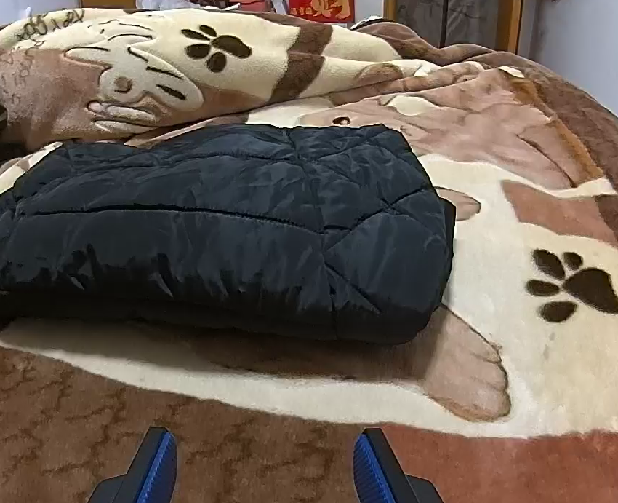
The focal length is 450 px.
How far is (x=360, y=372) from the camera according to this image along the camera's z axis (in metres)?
0.363

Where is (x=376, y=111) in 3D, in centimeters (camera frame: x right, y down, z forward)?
(13.2, -27.1, 82.3)

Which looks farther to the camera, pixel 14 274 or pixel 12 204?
pixel 12 204

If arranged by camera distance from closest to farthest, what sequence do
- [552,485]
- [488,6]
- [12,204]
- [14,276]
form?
[552,485] → [14,276] → [12,204] → [488,6]

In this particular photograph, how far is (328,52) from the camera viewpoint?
87.7 centimetres

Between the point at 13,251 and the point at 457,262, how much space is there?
458 mm

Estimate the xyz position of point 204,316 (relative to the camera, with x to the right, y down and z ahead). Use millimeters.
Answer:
(-84, 51, 351)

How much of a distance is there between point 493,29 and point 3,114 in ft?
10.438

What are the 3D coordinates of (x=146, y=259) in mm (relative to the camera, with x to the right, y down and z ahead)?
(-129, 4, 342)

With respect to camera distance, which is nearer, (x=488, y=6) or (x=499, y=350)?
(x=499, y=350)

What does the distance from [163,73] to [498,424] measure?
2.428ft

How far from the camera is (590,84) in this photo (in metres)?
1.823

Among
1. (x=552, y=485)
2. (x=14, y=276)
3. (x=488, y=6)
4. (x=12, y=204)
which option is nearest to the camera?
(x=552, y=485)

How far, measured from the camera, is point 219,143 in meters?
0.442

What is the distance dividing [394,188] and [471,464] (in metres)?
0.250

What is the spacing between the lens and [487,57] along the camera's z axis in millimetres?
1132

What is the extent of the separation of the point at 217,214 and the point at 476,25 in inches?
127.22

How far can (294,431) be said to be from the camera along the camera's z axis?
0.313m

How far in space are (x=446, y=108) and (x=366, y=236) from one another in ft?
1.993

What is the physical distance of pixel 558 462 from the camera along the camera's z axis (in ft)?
0.931

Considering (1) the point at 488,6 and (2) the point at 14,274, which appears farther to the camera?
(1) the point at 488,6

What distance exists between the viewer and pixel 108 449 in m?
0.290

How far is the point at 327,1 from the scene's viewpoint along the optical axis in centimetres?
245.9
